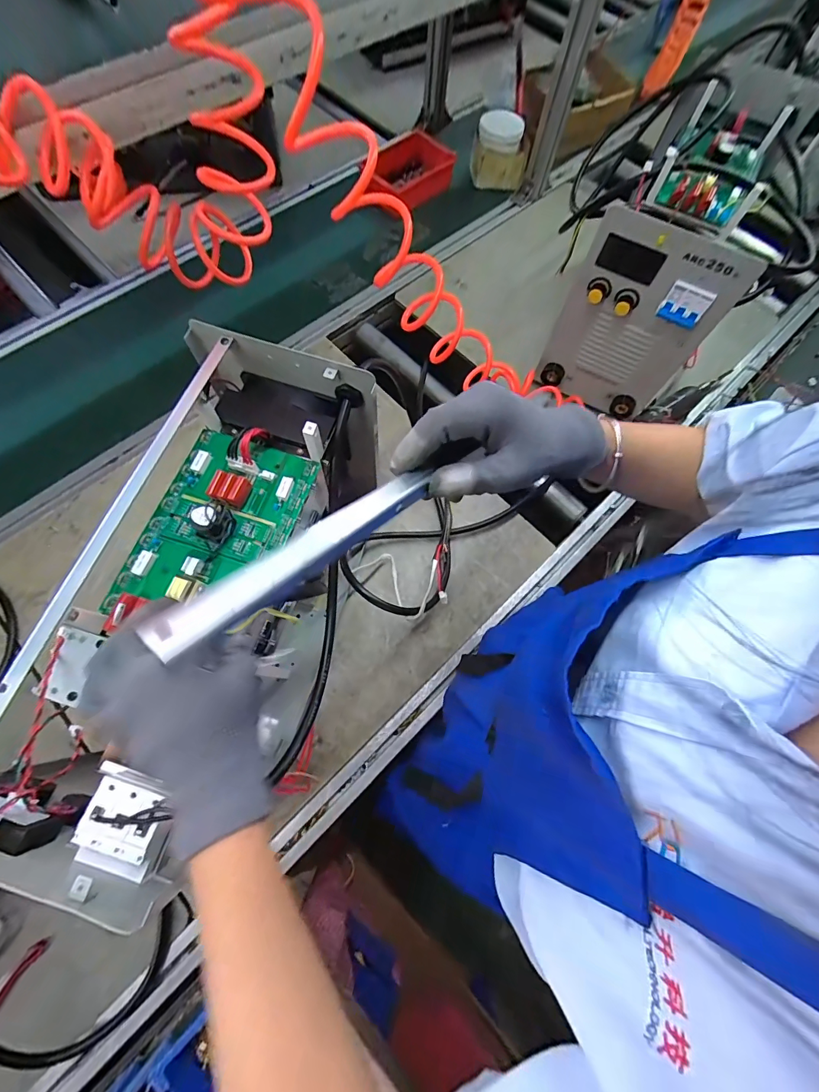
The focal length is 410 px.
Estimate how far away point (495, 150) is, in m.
0.956
